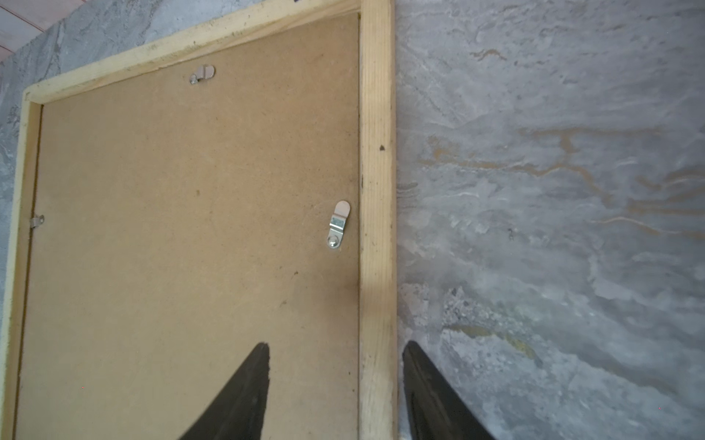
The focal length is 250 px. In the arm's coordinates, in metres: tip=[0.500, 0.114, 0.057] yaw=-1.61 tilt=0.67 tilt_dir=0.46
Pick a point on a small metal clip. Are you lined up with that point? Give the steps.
Small metal clip: pixel (206, 70)
Going straight down, the gripper lands at: (355, 329)
Gap right in the picture ≈ -0.101 m
Gap up in the picture ≈ 0.152 m
Picture right, in the arm's axes = (cos(yaw), sin(yaw)) = (cos(-1.61), sin(-1.61)) = (-0.039, -0.999)
Picture up, in the arm's axes = (-sin(yaw), cos(yaw)) = (0.999, -0.039)
Move = gap right × picture right + gap up × picture up = -0.101 × (-0.039, -0.999) + 0.152 × (0.999, -0.039) = (0.156, 0.095) m
Target = tip + move = (0.500, 0.114) + (0.156, 0.095) = (0.656, 0.209) m
Length of the move = √(0.156² + 0.095²) = 0.183 m
Lined up (within 0.02 m)? 0.183 ≥ 0.02, so no
